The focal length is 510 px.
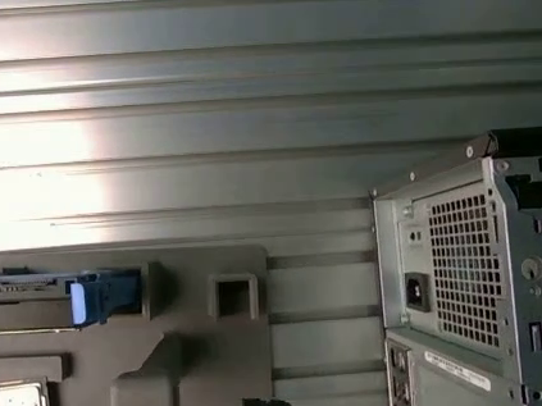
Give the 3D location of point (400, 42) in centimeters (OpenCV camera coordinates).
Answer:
(9.7, -12.1, 39.6)

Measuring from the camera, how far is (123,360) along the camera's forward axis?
1.128ft

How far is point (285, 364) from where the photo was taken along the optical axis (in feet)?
1.19

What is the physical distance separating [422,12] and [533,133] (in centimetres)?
21.9

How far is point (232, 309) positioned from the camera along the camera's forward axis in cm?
34.4

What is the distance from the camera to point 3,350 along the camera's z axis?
33.6 cm

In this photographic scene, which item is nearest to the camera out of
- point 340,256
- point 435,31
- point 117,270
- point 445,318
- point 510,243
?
point 510,243

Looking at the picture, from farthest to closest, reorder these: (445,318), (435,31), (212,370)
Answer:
(435,31), (212,370), (445,318)

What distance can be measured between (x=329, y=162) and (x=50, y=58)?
0.22 metres

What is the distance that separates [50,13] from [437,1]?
0.29 metres

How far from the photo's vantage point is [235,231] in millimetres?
369

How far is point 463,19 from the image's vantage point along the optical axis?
0.40 m

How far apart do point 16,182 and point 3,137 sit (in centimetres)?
3.5

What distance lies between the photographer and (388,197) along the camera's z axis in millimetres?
359

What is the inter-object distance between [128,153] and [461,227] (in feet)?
0.76

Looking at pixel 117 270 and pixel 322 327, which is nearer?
pixel 117 270

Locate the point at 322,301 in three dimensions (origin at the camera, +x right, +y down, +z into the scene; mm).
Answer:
(37, 72, 369)

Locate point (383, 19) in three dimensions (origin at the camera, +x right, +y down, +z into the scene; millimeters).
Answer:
(85, -138, 397)

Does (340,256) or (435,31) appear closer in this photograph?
(340,256)

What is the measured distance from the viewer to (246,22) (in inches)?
15.24

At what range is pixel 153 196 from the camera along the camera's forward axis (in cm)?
36.6

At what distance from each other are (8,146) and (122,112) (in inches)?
3.44

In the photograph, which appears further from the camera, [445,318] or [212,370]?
[212,370]
